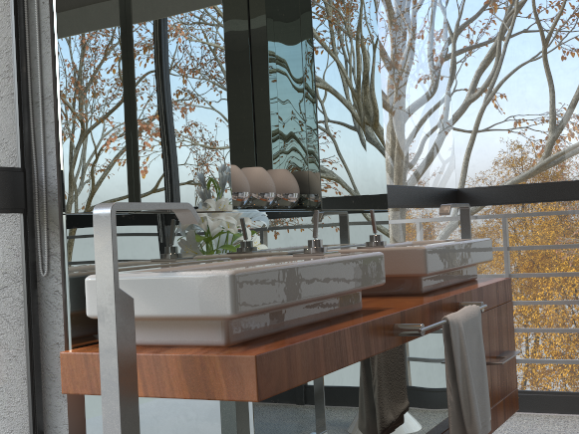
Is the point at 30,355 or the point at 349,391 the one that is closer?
the point at 30,355

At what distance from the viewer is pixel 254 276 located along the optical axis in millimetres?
1693

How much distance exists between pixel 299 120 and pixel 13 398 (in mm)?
3115

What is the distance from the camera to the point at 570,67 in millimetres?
6196

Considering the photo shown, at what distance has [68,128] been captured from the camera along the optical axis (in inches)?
73.0

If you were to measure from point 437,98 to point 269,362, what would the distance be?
4.72 m

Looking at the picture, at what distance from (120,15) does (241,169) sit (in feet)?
2.51

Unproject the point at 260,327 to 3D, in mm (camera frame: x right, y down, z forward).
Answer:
(-58, 225, 1798)

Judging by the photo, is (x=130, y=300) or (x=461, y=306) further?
(x=461, y=306)

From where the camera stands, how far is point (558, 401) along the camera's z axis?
13.4ft

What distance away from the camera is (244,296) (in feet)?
5.44

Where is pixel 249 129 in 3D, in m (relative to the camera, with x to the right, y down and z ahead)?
(-0.13, -0.29, 2.94)

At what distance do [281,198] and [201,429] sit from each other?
118 centimetres

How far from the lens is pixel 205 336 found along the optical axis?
5.61ft

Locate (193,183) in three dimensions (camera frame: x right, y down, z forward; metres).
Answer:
(-0.24, -0.08, 2.22)

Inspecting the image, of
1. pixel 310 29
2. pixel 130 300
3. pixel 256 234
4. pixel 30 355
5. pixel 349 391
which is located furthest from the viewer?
pixel 310 29

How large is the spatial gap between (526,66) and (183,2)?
4.62 meters

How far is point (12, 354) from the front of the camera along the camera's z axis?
17.1 feet

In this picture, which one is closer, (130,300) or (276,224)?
(130,300)

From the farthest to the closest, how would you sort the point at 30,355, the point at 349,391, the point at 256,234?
the point at 256,234 > the point at 349,391 > the point at 30,355

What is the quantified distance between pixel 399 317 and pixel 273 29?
47.1 inches

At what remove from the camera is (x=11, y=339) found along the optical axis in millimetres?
5281

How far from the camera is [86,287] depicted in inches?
70.3
